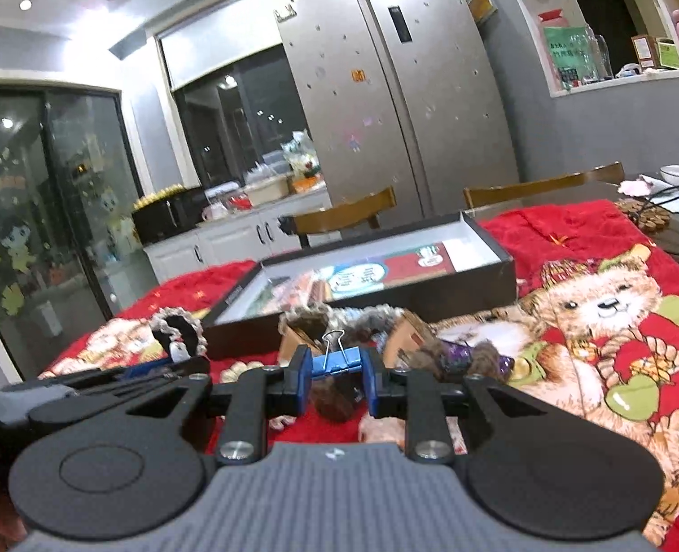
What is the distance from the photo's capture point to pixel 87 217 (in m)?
1.70

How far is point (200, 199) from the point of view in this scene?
7.177 ft

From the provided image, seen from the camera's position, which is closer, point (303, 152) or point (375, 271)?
point (375, 271)

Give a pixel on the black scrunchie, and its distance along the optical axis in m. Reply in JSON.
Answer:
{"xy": [179, 331], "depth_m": 0.233}

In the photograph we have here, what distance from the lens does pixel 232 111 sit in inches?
86.75

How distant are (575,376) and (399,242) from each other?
337 millimetres

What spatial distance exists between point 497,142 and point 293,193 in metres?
1.23

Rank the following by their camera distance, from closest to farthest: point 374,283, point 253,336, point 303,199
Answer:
point 253,336 < point 374,283 < point 303,199

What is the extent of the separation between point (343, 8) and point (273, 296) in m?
1.48

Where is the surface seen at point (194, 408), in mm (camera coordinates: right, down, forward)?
(-35, 32, 71)

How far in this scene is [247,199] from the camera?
2095 mm

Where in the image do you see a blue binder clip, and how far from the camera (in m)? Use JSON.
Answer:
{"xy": [334, 363], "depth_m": 0.136}

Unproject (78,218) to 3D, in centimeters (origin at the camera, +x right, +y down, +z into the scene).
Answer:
(-162.9, -35.4, 160.4)

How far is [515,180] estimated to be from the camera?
1423 millimetres

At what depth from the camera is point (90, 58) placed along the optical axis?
1.58 m

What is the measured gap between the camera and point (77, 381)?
17.0 cm

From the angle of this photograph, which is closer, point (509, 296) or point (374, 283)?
point (509, 296)

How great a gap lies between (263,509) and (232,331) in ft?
0.97

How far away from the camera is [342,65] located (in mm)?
1304
